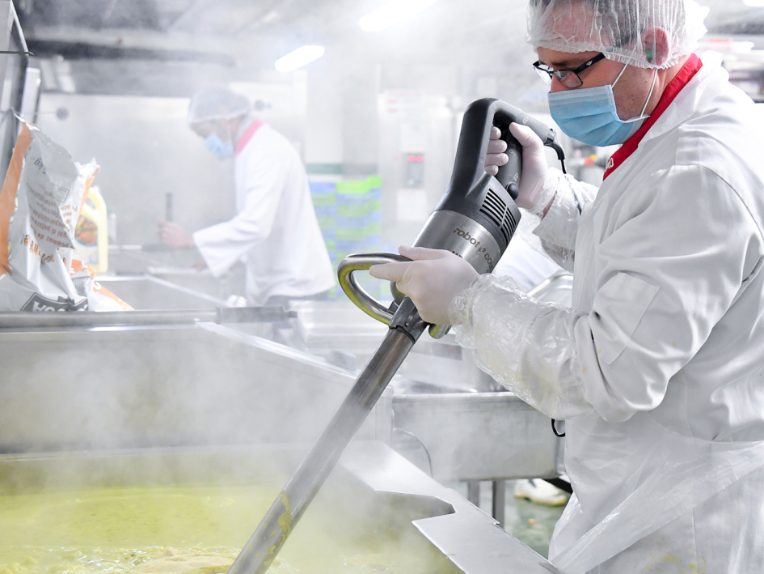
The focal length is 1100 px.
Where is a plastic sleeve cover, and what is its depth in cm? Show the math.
Pixel: (522, 344)
Edge pixels: (467, 289), (590, 413)
Apparent size = sqrt((590 - 467)^2 + (413 - 289)^2) = 175 px
Physical size: about 25.4 cm
Distance = focal length * physical size / apparent size = 1100 * 25.4 / 175 = 159.7 cm
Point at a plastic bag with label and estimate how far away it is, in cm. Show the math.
Pixel: (41, 235)
Edge pixels: (35, 126), (44, 310)
Apparent size = sqrt((44 - 35)^2 + (310 - 126)^2) = 184 px
Physical size: about 38.7 cm
Distance = focal length * physical size / apparent size = 1100 * 38.7 / 184 = 231.4 cm
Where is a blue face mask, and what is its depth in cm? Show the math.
Pixel: (595, 114)
Edge pixels: (550, 109), (644, 121)
Apparent size = sqrt((644 - 550)^2 + (121 - 109)^2) = 95 px
Physical size: about 14.9 cm
Distance = focal length * physical size / apparent size = 1100 * 14.9 / 95 = 172.5 cm
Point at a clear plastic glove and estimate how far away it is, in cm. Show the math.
Pixel: (428, 279)
Edge pixels: (374, 265), (464, 290)
Apparent size = sqrt((464 - 374)^2 + (290 - 265)^2) = 93 px
Physical size: about 13.8 cm
Distance = focal length * physical size / apparent size = 1100 * 13.8 / 93 = 163.2 cm
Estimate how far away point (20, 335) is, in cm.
215.8
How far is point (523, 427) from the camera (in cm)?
257.8
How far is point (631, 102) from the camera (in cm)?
170.6
